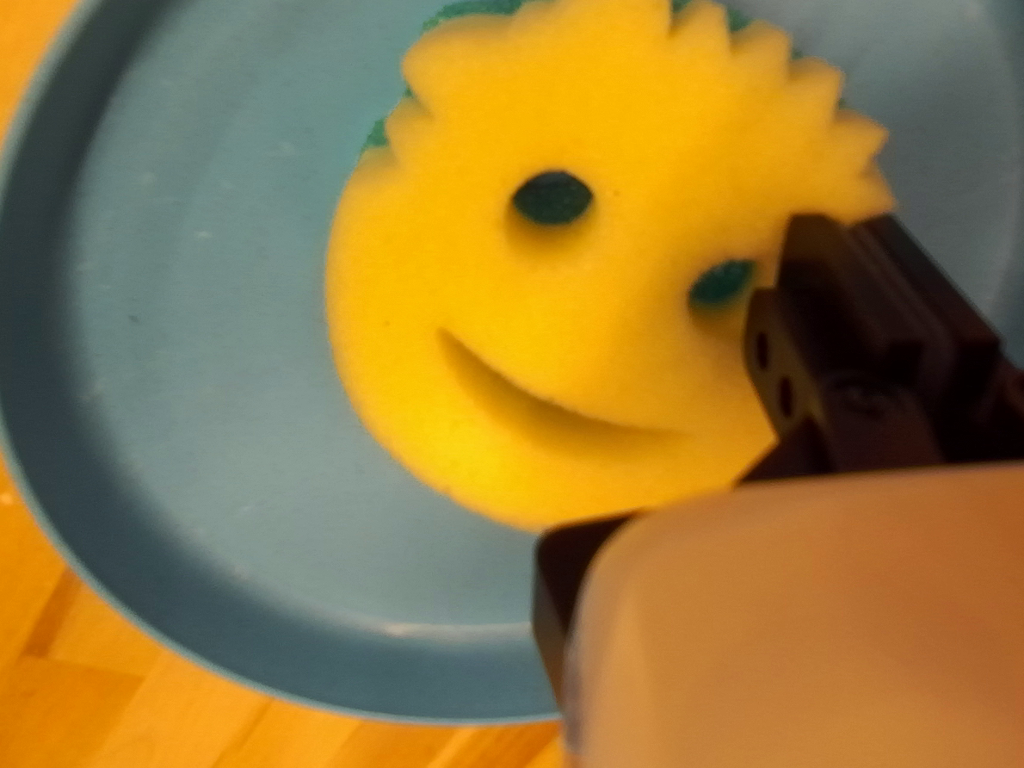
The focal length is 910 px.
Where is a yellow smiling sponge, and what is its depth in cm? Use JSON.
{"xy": [613, 139], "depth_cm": 14.6}
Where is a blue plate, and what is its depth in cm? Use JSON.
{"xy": [229, 508], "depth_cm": 23.0}
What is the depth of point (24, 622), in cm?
24.4
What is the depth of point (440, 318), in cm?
15.7
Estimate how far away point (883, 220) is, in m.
0.144
